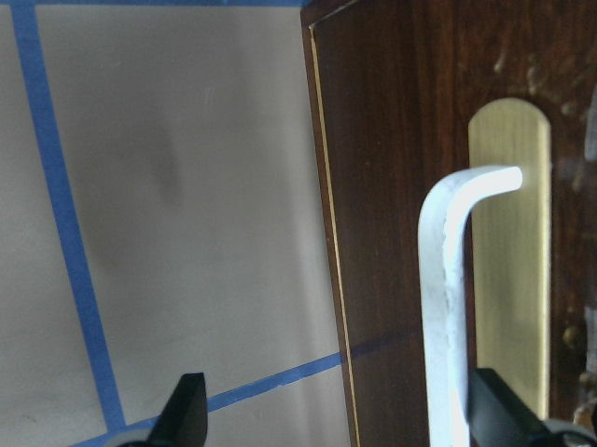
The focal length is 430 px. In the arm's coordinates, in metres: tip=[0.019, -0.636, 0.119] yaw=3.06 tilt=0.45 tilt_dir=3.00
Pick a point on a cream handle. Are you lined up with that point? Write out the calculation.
Cream handle: pixel (443, 307)
Spot straight below the gripper: (236, 294)
Gap right in the image: about 0.019 m
Gap up in the image: about 0.035 m (measured parallel to the ground, though from here the point appears below the landing spot)
Image right, in the arm's axes = (cos(yaw), sin(yaw)) = (cos(3.06), sin(3.06)) = (-0.997, 0.082)
Image up, in the arm's axes = (-sin(yaw), cos(yaw)) = (-0.082, -0.997)
Move = gap right * image right + gap up * image up = 0.019 * (-0.997, 0.082) + 0.035 * (-0.082, -0.997) = (-0.022, -0.033) m
Goal = tip + move = (0.019, -0.636) + (-0.022, -0.033) = (-0.003, -0.669) m
Distance to move = sqrt((-0.022)^2 + (-0.033)^2) = 0.040 m
Lined up (within 0.02 m)? 0.040 >= 0.02, so no
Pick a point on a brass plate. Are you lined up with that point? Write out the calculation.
Brass plate: pixel (508, 278)
Spot straight below the gripper: (236, 294)
Gap right in the image: about 0.047 m
Gap up in the image: about 0.040 m
Image right, in the arm's axes = (cos(yaw), sin(yaw)) = (cos(3.06), sin(3.06)) = (-0.997, 0.082)
Image up, in the arm's axes = (-sin(yaw), cos(yaw)) = (-0.082, -0.997)
Move = gap right * image right + gap up * image up = 0.047 * (-0.997, 0.082) + 0.040 * (-0.082, -0.997) = (-0.050, -0.036) m
Goal = tip + move = (0.019, -0.636) + (-0.050, -0.036) = (-0.031, -0.672) m
Distance to move = sqrt((-0.050)^2 + (-0.036)^2) = 0.062 m
Lined up (within 0.02 m)? 0.062 >= 0.02, so no
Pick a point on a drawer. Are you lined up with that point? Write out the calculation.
Drawer: pixel (392, 233)
Spot straight below the gripper: (236, 294)
Gap right in the image: about 0.058 m
Gap up in the image: about 0.045 m
Image right, in the arm's axes = (cos(yaw), sin(yaw)) = (cos(3.06), sin(3.06)) = (-0.997, 0.082)
Image up, in the arm's axes = (-sin(yaw), cos(yaw)) = (-0.082, -0.997)
Move = gap right * image right + gap up * image up = 0.058 * (-0.997, 0.082) + 0.045 * (-0.082, -0.997) = (-0.062, -0.040) m
Goal = tip + move = (0.019, -0.636) + (-0.062, -0.040) = (-0.043, -0.676) m
Distance to move = sqrt((-0.062)^2 + (-0.040)^2) = 0.074 m
Lined up (within 0.02 m)? 0.074 >= 0.02, so no
